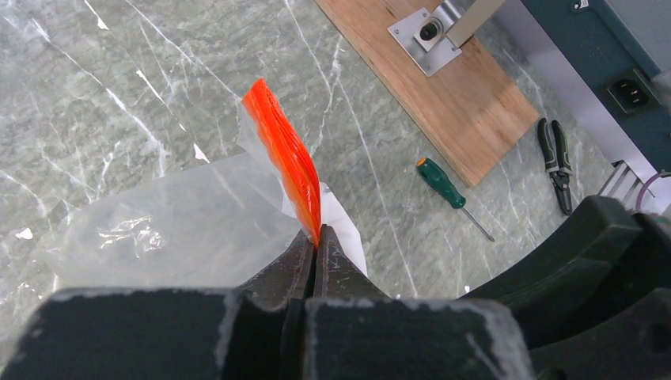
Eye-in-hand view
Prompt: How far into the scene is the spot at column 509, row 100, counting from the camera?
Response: Around 0.580 m.

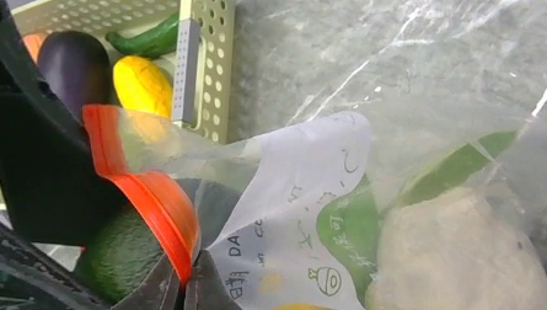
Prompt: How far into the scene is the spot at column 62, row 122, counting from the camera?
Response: Around 0.188 m.

